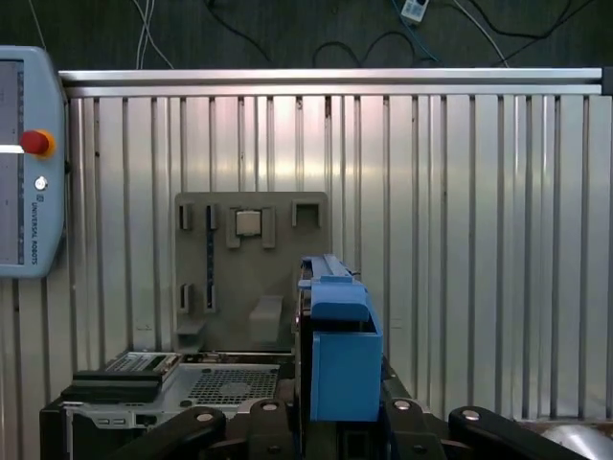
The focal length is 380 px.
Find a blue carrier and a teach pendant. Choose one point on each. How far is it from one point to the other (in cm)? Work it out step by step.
Blue carrier: at (337, 359), depth: about 11.4 cm
Teach pendant: at (24, 163), depth: about 48.4 cm
Difference across the image: about 39.2 cm
Depth difference = 48.4 - 11.4 = 37.0 cm
Straight-line distance = sqrt(difference across the image^2 + depth difference^2) = sqrt(39.2^2 + 37.0^2) = 53.9 cm
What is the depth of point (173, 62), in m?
1.348
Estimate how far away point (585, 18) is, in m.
1.363
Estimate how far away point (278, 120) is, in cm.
52.4
